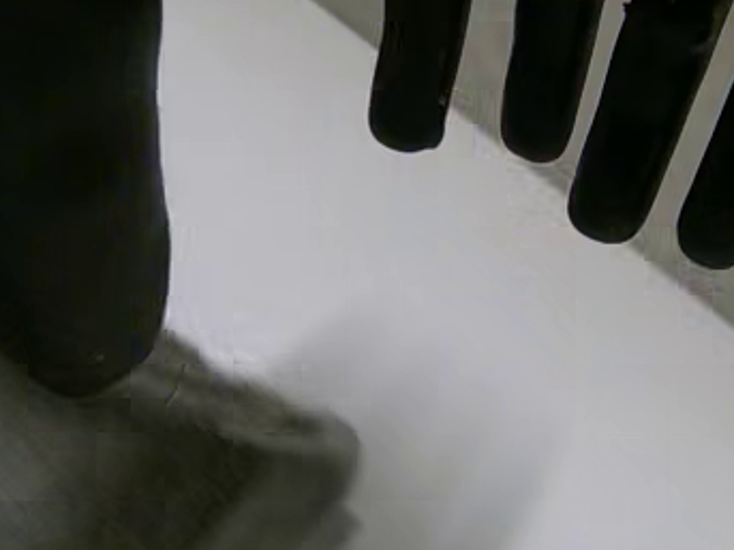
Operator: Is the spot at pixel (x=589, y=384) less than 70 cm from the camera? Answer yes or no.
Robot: Yes
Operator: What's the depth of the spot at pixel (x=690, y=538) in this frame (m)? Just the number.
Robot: 0.323
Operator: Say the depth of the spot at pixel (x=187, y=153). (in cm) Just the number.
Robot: 36.1
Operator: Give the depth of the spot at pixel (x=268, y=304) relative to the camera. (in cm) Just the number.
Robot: 30.2
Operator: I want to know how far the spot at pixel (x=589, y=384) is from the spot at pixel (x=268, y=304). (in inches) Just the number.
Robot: 6.4
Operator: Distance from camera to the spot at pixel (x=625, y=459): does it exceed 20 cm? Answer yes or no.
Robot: Yes
